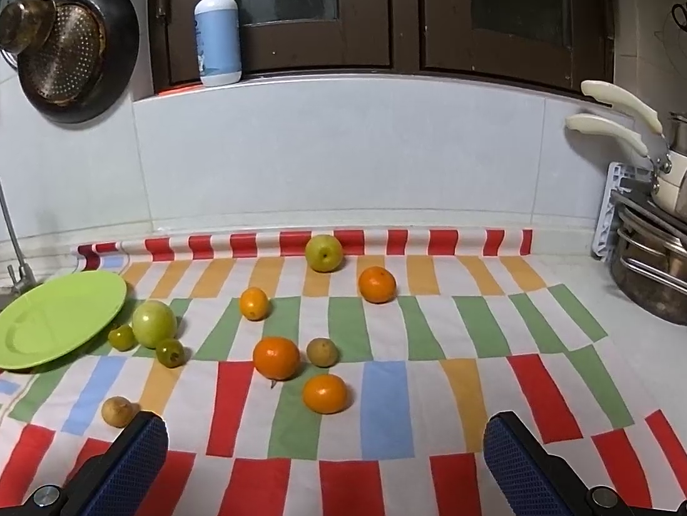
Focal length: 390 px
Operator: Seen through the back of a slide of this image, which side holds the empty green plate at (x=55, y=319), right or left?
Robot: Right.
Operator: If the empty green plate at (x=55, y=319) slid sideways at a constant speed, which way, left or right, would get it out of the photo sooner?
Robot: Left.
